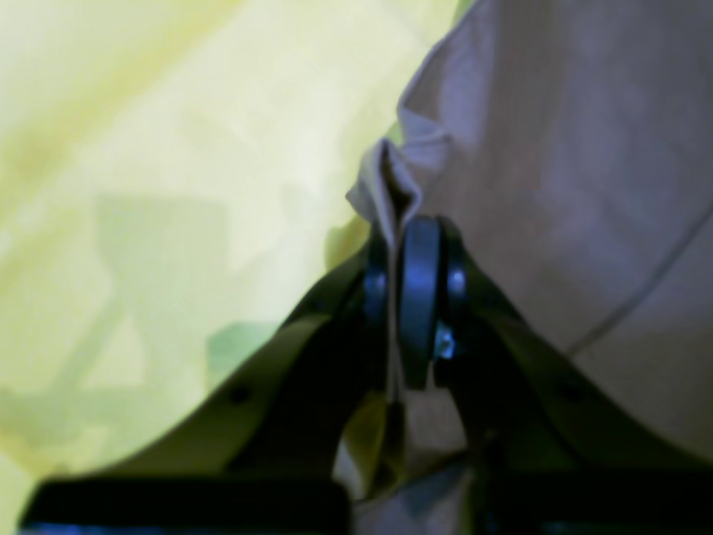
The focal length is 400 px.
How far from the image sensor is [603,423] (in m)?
0.055

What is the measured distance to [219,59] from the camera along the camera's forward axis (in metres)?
0.181

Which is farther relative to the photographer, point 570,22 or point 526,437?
point 570,22

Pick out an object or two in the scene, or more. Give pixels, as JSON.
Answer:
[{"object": "hem", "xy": [389, 195]}]

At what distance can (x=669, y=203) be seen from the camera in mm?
185

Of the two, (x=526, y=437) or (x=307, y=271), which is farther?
(x=307, y=271)

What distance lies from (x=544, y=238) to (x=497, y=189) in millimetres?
32

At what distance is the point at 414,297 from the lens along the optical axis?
3.64 inches

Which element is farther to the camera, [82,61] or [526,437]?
[82,61]

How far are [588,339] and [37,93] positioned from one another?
0.256 metres

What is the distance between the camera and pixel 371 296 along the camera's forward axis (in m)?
0.093

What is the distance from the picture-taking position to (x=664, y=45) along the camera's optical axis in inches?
7.48

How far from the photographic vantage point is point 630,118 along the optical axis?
0.610ft

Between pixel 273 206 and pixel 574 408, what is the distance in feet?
0.488

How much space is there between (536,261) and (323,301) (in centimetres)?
12.4

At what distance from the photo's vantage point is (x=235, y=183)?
0.591 ft

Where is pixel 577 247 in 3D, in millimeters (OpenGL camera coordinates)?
(104, 10, -179)

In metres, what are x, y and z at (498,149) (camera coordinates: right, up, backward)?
(0.064, 0.053, -0.175)
